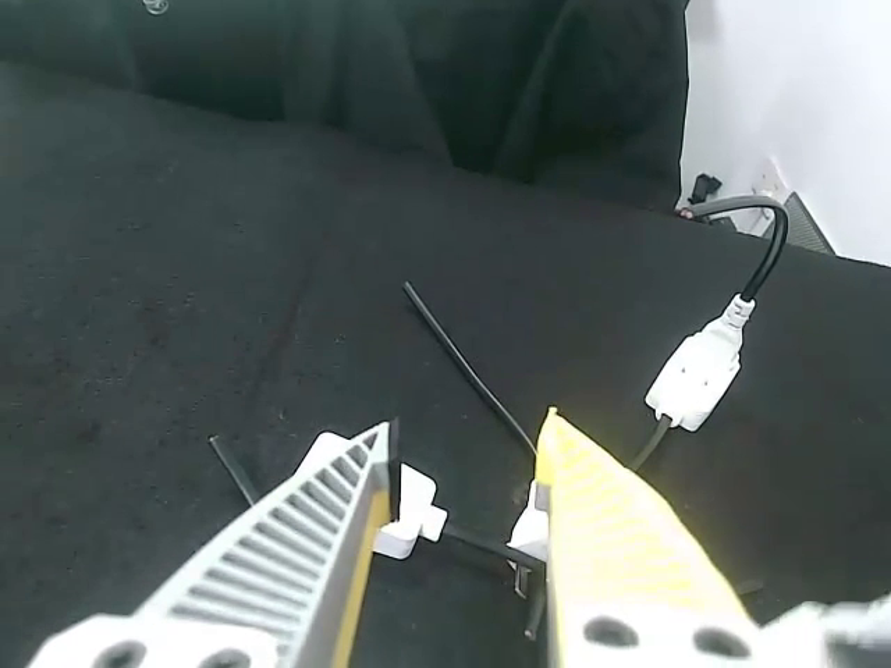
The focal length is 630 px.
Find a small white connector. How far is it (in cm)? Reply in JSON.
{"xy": [698, 375], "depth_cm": 30.2}
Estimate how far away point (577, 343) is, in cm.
33.5
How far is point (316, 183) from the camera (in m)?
0.39
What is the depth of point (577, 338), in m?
0.34
